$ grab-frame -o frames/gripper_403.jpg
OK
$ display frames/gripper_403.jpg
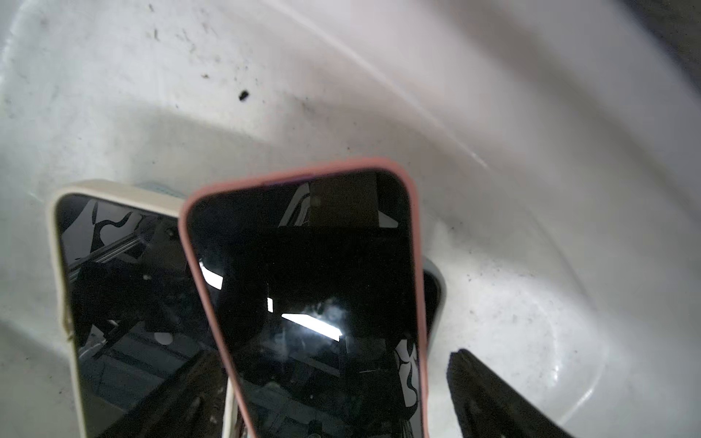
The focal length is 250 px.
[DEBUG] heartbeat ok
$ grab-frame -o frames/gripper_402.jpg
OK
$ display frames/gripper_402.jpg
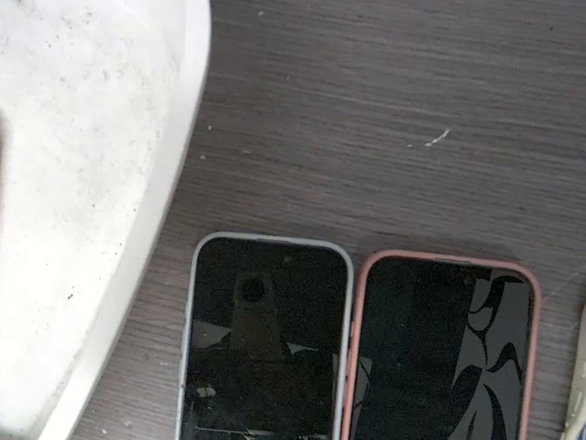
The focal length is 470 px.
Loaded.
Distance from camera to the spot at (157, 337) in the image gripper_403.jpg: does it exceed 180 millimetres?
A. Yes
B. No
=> B
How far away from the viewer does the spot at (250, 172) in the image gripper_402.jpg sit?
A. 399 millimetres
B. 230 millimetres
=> B
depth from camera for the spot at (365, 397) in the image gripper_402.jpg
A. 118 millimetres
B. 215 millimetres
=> B
